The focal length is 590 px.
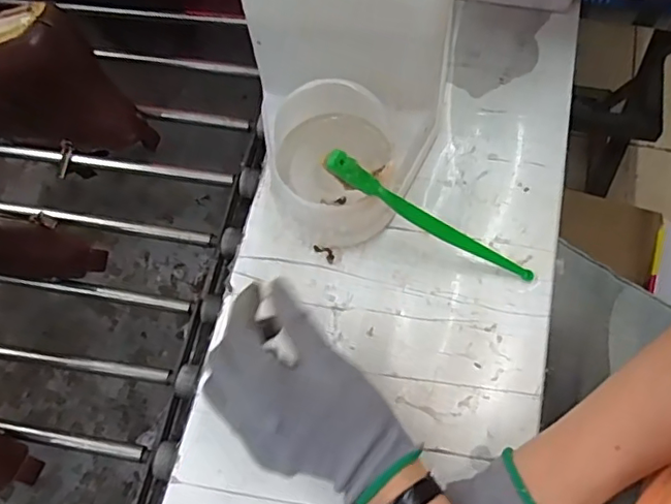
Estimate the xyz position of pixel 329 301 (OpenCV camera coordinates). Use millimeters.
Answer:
(-4, 36, 433)

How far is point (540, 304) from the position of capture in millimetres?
424

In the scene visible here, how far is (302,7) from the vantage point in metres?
0.361

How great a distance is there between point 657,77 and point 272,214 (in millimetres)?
872

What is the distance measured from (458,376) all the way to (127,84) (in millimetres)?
556

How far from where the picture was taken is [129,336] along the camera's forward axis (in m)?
0.636

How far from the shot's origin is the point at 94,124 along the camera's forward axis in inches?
20.24

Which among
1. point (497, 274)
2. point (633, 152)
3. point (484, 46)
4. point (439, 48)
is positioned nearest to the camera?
point (439, 48)

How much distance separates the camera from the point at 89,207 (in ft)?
2.301

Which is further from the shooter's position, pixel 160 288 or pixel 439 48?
pixel 160 288

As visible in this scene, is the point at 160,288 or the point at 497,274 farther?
the point at 160,288

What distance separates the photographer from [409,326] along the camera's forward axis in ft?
1.387

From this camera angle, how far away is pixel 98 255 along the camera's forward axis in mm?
494

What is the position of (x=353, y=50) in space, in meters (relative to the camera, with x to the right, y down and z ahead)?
(0.012, -0.131, 0.385)

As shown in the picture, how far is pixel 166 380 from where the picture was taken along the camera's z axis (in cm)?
45.5

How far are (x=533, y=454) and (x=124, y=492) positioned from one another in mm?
423

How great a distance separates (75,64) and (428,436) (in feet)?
1.294

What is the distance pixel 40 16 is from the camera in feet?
1.506

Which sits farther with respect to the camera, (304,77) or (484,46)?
(484,46)

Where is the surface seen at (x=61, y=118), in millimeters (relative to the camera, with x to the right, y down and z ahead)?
(-236, -115, 510)

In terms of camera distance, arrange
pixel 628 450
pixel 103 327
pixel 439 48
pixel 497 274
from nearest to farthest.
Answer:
1. pixel 628 450
2. pixel 439 48
3. pixel 497 274
4. pixel 103 327

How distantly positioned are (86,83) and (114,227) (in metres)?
0.121

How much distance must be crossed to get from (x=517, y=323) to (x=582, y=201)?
2.232 feet
